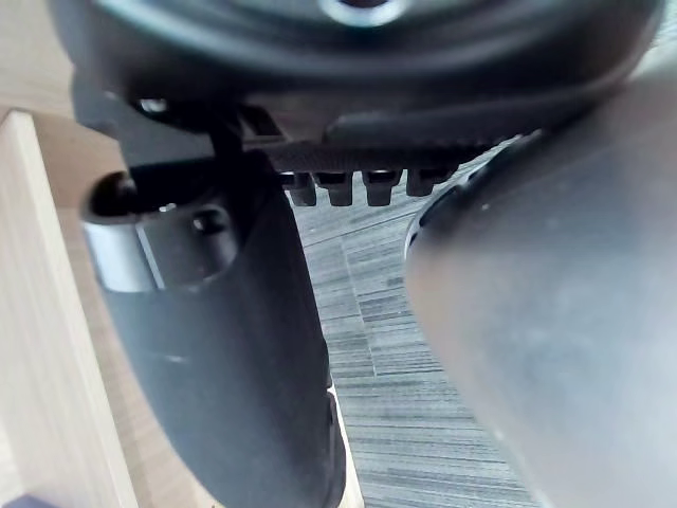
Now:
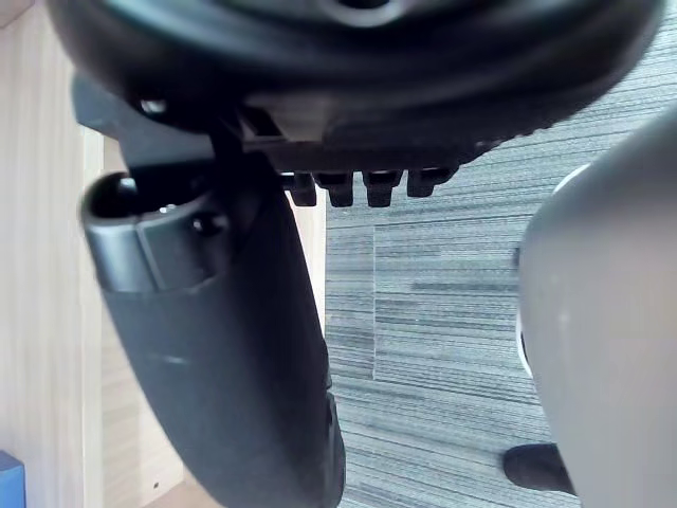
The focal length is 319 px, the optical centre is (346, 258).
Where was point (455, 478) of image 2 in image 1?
[469, 448]
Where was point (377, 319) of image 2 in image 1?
[364, 319]
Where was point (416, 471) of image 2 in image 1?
[433, 448]
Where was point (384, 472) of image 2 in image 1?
[406, 455]
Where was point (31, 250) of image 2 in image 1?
[36, 350]
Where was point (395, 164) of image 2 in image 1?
on the gripper
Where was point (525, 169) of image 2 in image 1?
hidden
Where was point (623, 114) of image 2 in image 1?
hidden
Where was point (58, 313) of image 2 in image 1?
[70, 396]
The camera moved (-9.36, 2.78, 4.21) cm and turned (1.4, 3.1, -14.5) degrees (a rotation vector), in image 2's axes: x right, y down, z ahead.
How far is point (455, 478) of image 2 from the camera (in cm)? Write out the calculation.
Same point in image 1: (469, 448)
Lens distortion: small
With the camera's turn undone = (469, 448) rotated by (-1.4, -3.1, 14.5) degrees = (399, 478)
Shift in x = 399 - 455 = -56 px
Pixels from centre = 399 - 346 = 53 px
Depth = (focal length · move right - pixels from centre · move ahead) / shift = (319 · (-9.36) - 53 · 4.21) / (-56) = (-2985.84 - 223.13) / (-56) = -3208.97 / (-56) = 57.3 cm
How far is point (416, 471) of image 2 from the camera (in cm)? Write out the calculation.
Same point in image 1: (433, 448)
Lens distortion: small
With the camera's turn undone = (433, 448) rotated by (-1.4, -3.1, 14.5) degrees = (365, 471)
Shift in x = 365 - 416 = -51 px
Pixels from centre = 365 - 346 = 19 px
Depth = (focal length · move right - pixels from centre · move ahead) / shift = (319 · (-9.36) - 19 · 4.21) / (-51) = (-2985.84 - 79.99) / (-51) = -3065.83 / (-51) = 60.1 cm
